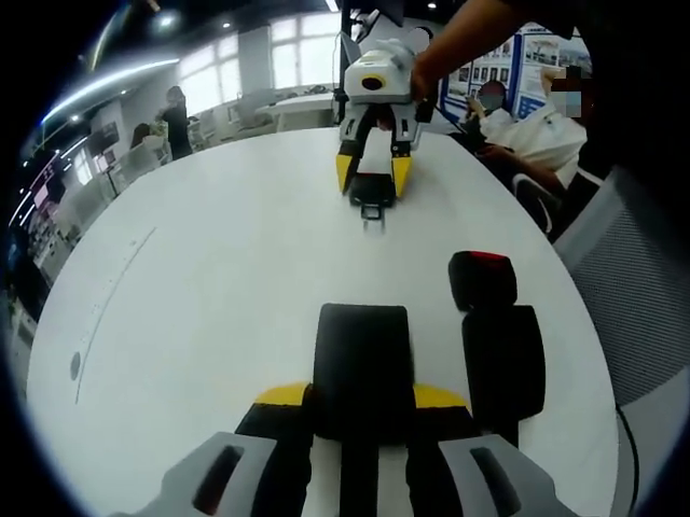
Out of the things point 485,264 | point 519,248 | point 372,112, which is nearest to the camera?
point 485,264

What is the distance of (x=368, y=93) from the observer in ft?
0.672

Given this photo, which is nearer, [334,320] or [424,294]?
[334,320]

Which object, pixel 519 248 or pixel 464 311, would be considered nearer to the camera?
pixel 464 311

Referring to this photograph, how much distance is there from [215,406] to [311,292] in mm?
108

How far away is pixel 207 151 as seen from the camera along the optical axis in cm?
52.4

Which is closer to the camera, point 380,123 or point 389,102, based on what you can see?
point 389,102

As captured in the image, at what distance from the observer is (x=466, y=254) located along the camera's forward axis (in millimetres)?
157

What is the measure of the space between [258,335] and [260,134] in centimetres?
347.0

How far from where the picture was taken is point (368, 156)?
36.3 centimetres

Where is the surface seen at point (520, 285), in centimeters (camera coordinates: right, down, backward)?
(15.3, 0.8, -17.2)

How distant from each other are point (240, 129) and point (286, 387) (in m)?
3.899

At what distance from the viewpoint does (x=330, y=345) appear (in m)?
0.109

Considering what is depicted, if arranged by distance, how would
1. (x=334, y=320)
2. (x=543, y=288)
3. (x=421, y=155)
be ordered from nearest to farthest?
(x=334, y=320)
(x=543, y=288)
(x=421, y=155)

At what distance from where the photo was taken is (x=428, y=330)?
5.79 inches

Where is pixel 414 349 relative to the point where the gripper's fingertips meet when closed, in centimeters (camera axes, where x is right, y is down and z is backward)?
(3.5, -1.2, -2.3)

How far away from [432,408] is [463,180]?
0.345m

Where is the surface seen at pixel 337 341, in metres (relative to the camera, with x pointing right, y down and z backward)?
(-0.008, 0.032, -0.109)

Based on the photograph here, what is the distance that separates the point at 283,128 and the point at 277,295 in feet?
7.655

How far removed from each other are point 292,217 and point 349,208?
0.207 feet

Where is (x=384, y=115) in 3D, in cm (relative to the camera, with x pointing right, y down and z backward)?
(4.0, -22.2, -25.4)

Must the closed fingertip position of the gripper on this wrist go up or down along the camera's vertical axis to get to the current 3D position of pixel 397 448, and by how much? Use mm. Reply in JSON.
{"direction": "down", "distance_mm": 34}

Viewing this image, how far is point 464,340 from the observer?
132 millimetres

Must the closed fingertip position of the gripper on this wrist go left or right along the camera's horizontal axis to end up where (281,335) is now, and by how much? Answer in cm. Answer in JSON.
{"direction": "left", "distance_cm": 5.2}

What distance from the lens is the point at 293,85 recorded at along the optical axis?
2.966m

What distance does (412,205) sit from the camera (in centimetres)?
25.1

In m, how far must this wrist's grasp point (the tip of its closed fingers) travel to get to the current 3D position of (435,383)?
0.046
